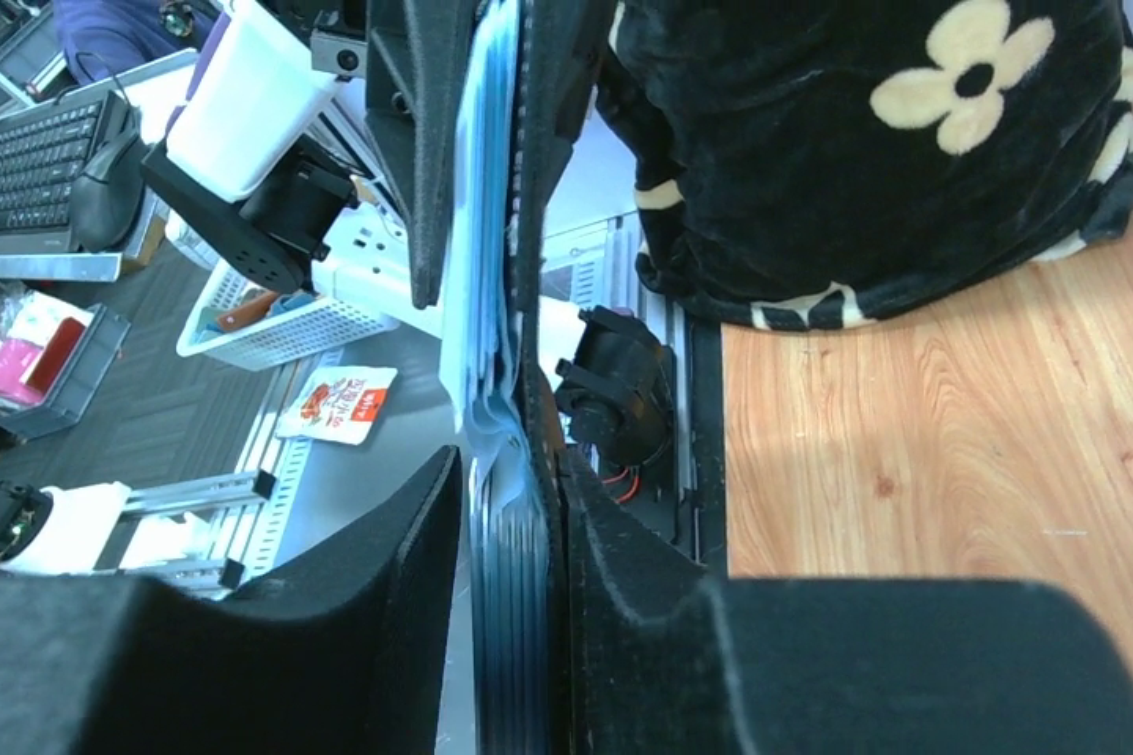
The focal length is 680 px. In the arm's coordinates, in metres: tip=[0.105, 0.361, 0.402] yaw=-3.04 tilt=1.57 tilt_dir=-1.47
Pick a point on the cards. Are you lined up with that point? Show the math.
Cards: pixel (485, 299)
Going straight down, the gripper lands: below the picture
Gap right in the picture ≈ 0.024 m
Gap up in the picture ≈ -0.012 m, after correcting for the viewing angle (in raw pixels, the point is above the landing spot)
Picture right, in the arm's axes = (cos(yaw), sin(yaw)) = (cos(-3.04), sin(-3.04)) = (-0.995, -0.101)
Picture up, in the arm's axes = (-sin(yaw), cos(yaw)) = (0.101, -0.995)
Move = gap right · picture right + gap up · picture up = 0.024 · (-0.995, -0.101) + (-0.012) · (0.101, -0.995) = (-0.025, 0.010) m
Target = tip + move = (0.105, 0.361) + (-0.025, 0.010) = (0.080, 0.371) m
Distance to move = √((-0.025)² + 0.010²) = 0.027 m
Lined up (within 0.02 m)? 0.027 ≥ 0.02, so no
